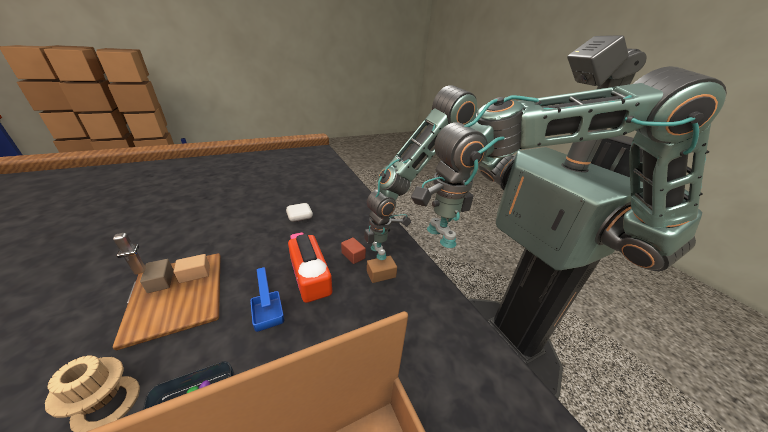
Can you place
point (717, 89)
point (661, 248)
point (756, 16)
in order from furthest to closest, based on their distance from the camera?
point (756, 16) > point (661, 248) > point (717, 89)

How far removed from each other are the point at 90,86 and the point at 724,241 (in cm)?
536.6

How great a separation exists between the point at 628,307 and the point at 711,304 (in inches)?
25.78

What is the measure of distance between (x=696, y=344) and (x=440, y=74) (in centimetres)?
421.5

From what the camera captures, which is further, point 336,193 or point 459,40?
point 459,40

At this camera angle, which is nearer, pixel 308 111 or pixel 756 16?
pixel 756 16

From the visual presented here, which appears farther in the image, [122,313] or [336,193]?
[336,193]

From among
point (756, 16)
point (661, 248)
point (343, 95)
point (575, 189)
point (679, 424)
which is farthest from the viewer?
point (343, 95)

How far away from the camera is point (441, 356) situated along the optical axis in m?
0.684

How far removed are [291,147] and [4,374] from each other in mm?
1534

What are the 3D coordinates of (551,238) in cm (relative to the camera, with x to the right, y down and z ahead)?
(49.0, 6.6, 79.4)

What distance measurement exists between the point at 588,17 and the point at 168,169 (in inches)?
139.26

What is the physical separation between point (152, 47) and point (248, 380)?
14.301 ft

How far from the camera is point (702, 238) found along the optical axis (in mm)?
2076

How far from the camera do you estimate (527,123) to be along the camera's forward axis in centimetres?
42.9

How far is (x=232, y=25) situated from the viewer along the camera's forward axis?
335.9cm

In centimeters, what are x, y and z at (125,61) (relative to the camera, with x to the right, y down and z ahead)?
(-233.0, -139.3, 244.5)

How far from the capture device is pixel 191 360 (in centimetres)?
64.0

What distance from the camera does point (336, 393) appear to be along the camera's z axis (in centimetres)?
45.3

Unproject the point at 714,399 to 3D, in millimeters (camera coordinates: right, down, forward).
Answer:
(1688, 937, 1385)

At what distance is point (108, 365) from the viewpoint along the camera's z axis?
0.540 meters

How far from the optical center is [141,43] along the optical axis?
3.102 m

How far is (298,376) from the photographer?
0.381 m
